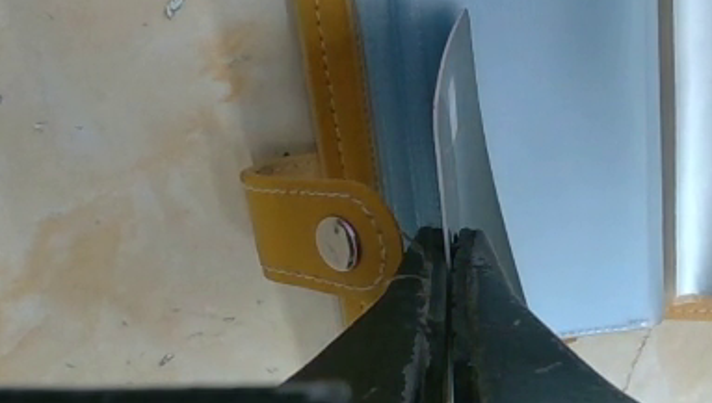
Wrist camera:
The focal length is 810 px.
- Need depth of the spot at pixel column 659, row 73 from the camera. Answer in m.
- Depth: 0.177m.
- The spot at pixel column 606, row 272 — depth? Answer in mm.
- It's about 188mm away.
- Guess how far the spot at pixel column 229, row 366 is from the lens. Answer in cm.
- Approximately 17.6cm.
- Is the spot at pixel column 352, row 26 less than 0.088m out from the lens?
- no
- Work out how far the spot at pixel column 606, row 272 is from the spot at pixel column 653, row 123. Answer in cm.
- Roughly 3.7cm.
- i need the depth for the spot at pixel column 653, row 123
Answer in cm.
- About 17.9cm.
